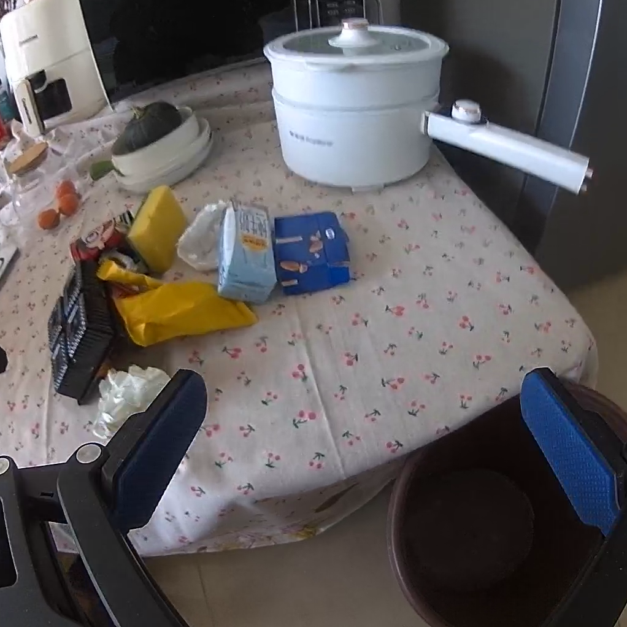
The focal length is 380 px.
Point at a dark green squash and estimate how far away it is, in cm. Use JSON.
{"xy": [159, 119], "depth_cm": 47.1}
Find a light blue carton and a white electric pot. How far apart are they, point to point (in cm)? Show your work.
Light blue carton: at (248, 276), depth ≈ 32.7 cm
White electric pot: at (357, 91), depth ≈ 37.8 cm
Difference across the image ≈ 22.0 cm
Depth difference = 37.8 − 32.7 = 5.1 cm
Distance = √(difference across the image² + depth difference²) = √(22.0² + 5.1²) = 22.6 cm
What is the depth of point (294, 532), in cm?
34.2
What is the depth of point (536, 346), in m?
0.310
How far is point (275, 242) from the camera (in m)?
0.383
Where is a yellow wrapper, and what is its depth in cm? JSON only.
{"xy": [163, 313], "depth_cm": 28.5}
